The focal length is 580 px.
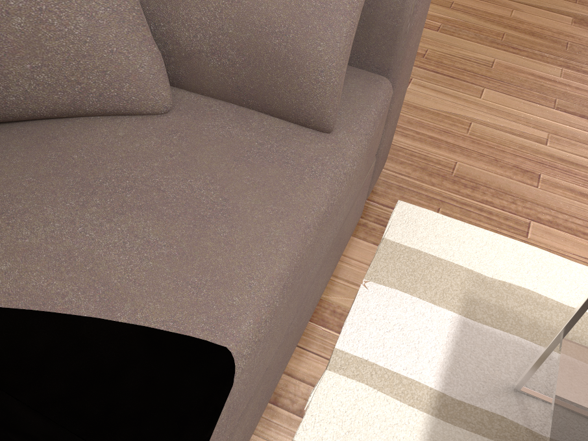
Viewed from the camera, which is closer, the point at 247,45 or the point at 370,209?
the point at 247,45

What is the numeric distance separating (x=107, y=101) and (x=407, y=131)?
4.28 ft

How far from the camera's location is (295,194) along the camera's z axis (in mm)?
1085

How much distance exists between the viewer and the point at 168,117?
1.16 metres

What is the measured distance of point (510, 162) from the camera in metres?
2.08

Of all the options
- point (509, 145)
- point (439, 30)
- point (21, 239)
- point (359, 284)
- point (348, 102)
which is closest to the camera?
point (21, 239)

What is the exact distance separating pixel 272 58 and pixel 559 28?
2208 millimetres

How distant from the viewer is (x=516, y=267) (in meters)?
1.73

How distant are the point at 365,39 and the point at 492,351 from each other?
87 cm

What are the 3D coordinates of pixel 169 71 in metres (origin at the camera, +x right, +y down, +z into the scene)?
(-0.26, -0.31, 1.20)

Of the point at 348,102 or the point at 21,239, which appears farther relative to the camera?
the point at 348,102

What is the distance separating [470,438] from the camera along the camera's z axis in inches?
53.7

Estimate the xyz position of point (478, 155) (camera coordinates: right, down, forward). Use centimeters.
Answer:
(67, -23, 209)

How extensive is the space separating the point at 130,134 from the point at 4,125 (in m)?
0.24

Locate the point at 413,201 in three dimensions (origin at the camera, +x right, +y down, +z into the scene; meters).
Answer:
(0.39, -0.06, 1.90)

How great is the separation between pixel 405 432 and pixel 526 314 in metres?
0.53

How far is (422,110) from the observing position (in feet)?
7.37

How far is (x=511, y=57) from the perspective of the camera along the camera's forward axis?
2575 millimetres

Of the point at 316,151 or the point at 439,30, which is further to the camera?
the point at 439,30

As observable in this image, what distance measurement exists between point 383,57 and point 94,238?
0.82 meters

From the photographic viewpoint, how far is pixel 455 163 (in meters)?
2.05

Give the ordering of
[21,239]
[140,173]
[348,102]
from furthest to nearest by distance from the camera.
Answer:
[348,102]
[140,173]
[21,239]

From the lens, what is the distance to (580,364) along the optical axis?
1.22m
